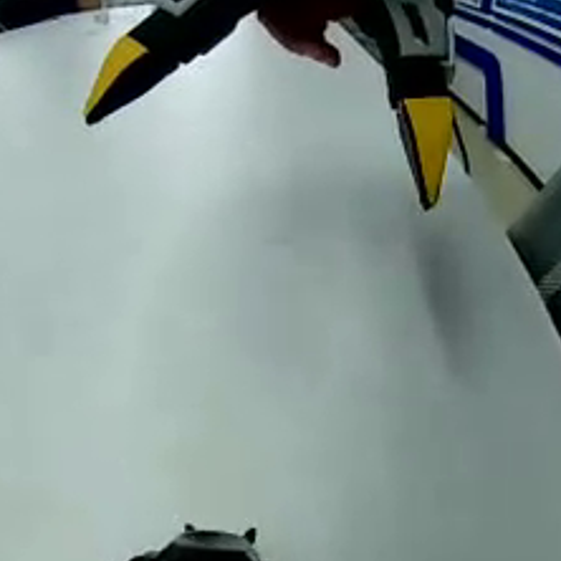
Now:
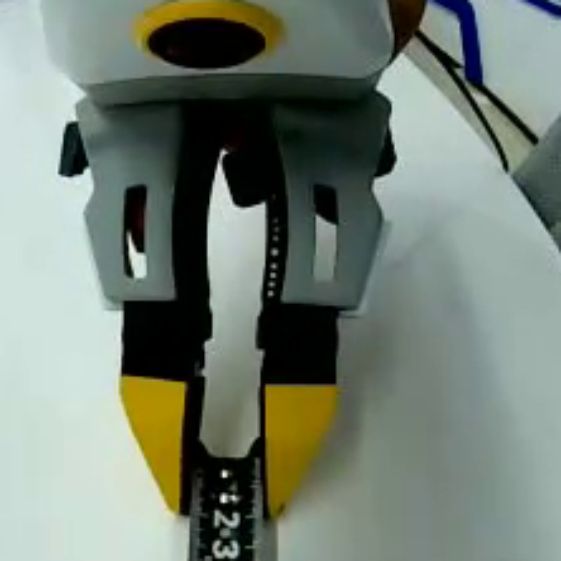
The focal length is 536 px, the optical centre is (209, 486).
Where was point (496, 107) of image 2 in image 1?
[516, 165]
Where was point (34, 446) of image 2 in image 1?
[60, 429]
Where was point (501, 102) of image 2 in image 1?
[521, 160]
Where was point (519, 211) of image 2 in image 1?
[510, 261]
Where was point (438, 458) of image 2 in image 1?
[412, 468]
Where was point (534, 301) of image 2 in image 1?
[514, 342]
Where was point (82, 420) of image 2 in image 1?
[104, 412]
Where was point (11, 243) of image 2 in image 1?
[49, 256]
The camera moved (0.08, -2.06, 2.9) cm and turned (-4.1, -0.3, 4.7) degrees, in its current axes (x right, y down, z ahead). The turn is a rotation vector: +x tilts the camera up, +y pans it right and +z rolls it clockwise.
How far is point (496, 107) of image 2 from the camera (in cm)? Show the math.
In image 1: (516, 165)
Lens distortion: too large to triangulate
Estimated depth ≈ 202.5 cm
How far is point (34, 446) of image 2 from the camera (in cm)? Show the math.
In image 1: (60, 429)
Lens distortion: too large to triangulate
Estimated depth ≈ 20.5 cm
